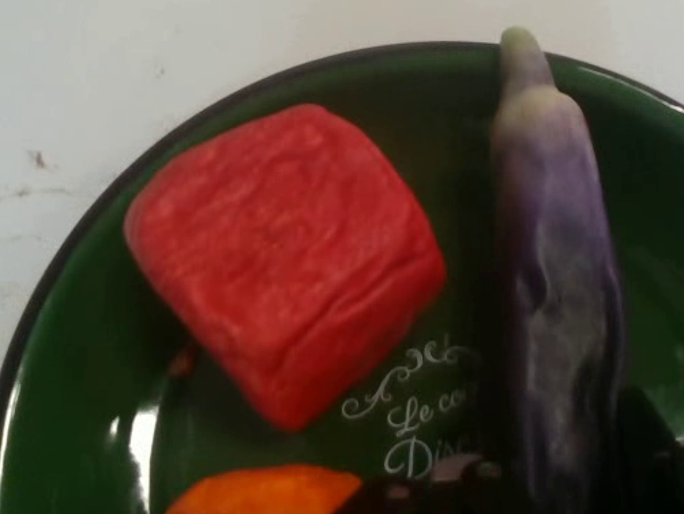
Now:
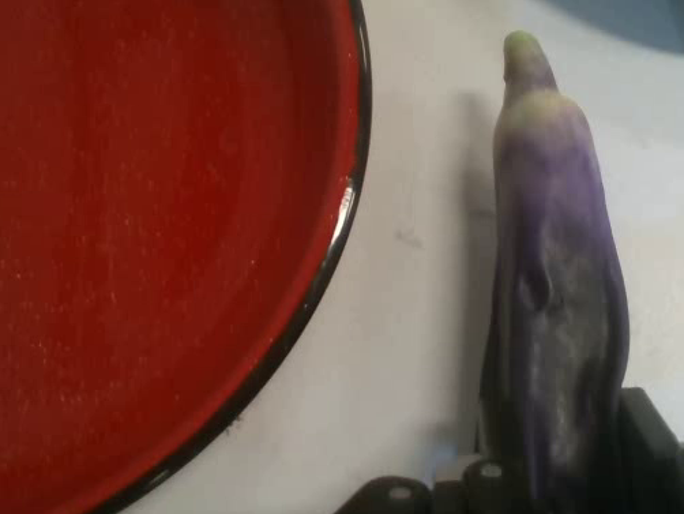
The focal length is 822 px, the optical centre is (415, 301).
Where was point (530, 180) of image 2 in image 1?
moved
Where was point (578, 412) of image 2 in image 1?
moved
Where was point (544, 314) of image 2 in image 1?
moved
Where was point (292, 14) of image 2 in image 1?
out of view
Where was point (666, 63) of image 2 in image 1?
out of view
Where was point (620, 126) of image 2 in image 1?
out of view
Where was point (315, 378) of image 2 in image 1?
out of view
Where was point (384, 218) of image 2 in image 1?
out of view
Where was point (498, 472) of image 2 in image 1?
on the gripper
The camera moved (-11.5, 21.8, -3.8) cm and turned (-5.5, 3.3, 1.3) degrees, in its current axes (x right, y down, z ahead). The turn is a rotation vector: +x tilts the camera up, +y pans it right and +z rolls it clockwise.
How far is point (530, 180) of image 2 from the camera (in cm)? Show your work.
In image 1: it moved, so can't triangulate
Estimated depth ≈ 17.5 cm
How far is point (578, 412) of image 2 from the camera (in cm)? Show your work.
In image 1: it moved, so can't triangulate
Estimated depth ≈ 16.1 cm
